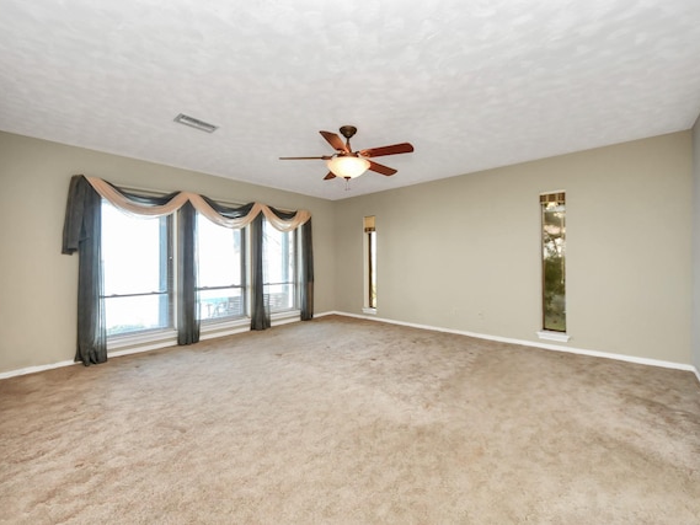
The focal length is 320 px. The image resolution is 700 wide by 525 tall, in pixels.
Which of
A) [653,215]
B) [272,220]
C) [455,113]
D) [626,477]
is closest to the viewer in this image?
[626,477]

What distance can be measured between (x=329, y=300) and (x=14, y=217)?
16.6ft

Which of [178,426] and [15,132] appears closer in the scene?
[178,426]

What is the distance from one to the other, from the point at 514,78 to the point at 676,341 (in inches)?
138

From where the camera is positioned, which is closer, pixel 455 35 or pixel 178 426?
pixel 455 35

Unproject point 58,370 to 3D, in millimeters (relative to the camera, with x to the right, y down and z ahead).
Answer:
(-3297, 1224, 3598)

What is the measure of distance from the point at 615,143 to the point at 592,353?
2635mm

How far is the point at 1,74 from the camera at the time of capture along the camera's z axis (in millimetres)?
2416

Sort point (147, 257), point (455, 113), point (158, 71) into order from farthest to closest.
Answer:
point (147, 257) → point (455, 113) → point (158, 71)

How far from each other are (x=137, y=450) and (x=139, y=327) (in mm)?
2840

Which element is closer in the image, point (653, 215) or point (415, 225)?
point (653, 215)

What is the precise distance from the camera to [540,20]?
6.20 feet

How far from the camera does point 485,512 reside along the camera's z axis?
1.58 meters

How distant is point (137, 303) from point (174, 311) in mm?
487

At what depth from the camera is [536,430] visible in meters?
2.32

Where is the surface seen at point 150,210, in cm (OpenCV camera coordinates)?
(-270, -70, 431)

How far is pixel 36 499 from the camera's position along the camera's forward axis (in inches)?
66.2

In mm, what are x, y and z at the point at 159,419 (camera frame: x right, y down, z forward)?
(-1510, 1246, 2517)

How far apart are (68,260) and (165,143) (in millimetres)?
1827

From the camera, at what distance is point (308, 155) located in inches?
165

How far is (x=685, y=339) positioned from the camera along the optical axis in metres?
3.53

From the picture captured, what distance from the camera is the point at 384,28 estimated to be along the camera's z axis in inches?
76.9

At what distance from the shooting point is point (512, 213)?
4.73 m
